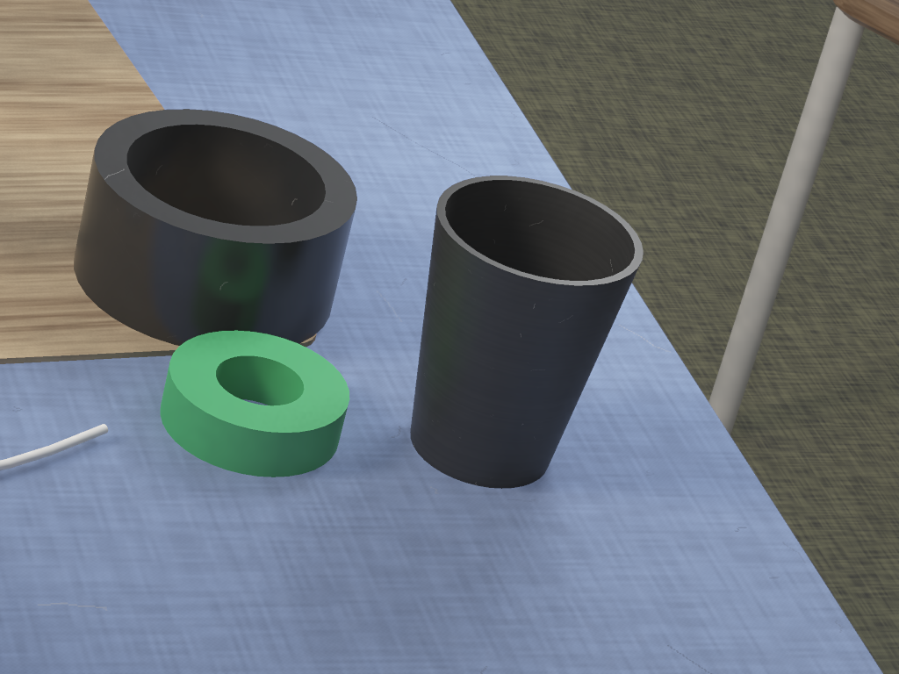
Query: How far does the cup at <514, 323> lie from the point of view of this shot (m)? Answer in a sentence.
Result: The cup at <514, 323> lies at roughly 1.007 m from the camera.
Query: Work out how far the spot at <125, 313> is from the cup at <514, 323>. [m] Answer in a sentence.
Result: Between the spot at <125, 313> and the cup at <514, 323>, the distance is 0.162 m.
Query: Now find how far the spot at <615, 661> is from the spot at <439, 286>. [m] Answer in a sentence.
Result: Taking depth into account, the spot at <439, 286> and the spot at <615, 661> are 0.146 m apart.
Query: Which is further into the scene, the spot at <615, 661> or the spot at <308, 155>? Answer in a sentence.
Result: Of the spot at <615, 661> and the spot at <308, 155>, the one with the larger depth is the spot at <308, 155>.
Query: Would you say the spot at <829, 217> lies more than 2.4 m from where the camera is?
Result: Yes.
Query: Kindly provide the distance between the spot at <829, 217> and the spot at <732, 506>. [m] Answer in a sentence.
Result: Taking depth into account, the spot at <829, 217> and the spot at <732, 506> are 2.058 m apart.
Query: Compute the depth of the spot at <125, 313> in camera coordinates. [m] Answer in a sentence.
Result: The spot at <125, 313> has a depth from the camera of 1.084 m.
